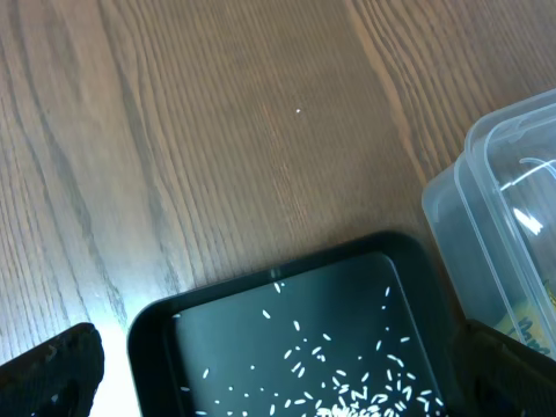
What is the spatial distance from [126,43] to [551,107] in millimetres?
293

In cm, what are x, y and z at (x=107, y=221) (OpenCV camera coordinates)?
(-12.5, 1.0, 27.2)

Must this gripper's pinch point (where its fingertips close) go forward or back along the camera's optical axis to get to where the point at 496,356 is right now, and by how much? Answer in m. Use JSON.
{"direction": "back", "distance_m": 0.020}

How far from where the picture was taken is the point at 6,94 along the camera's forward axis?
11.43 inches

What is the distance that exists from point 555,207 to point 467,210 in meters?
0.127

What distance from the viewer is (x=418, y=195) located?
0.910ft

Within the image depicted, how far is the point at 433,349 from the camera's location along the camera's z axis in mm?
252

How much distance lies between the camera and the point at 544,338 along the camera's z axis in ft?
0.563

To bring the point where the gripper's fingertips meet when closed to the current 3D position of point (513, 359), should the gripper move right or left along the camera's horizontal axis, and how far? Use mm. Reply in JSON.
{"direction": "right", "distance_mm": 47}

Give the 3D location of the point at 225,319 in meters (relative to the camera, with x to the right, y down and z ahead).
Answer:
(-0.036, 0.076, 0.258)

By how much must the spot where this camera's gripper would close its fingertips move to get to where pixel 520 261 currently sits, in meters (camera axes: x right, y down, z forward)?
(0.113, -0.010, 0.077)

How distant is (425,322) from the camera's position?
0.254 m

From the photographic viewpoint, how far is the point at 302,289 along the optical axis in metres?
0.262

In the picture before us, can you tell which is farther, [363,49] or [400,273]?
[363,49]

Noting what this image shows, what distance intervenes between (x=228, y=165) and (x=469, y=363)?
223 millimetres

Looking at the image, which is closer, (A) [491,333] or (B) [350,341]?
(A) [491,333]

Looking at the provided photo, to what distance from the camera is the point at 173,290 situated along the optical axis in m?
0.263

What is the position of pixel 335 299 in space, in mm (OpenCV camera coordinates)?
(40, 63, 261)

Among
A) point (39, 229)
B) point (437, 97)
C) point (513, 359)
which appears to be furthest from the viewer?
point (437, 97)

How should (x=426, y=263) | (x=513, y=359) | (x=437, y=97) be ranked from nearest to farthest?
(x=513, y=359) < (x=426, y=263) < (x=437, y=97)

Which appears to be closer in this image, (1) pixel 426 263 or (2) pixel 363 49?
(1) pixel 426 263

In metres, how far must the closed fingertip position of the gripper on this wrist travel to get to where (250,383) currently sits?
0.177

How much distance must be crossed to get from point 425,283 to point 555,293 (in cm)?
9.7

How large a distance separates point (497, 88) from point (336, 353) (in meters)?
0.236

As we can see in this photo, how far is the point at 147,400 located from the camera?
9.10 inches

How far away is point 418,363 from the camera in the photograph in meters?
0.254

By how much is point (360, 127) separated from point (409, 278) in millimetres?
116
